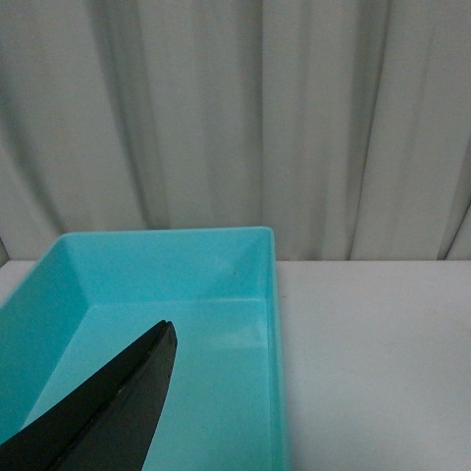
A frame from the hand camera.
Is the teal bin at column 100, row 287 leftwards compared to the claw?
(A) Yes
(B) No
(A) Yes
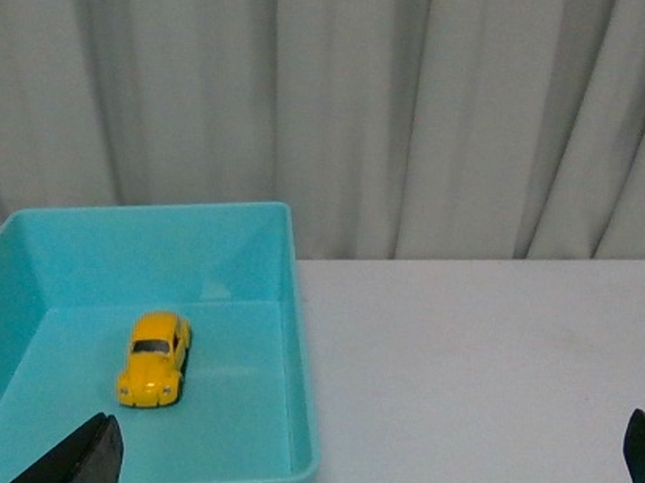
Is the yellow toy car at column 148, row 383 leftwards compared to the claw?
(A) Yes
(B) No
(A) Yes
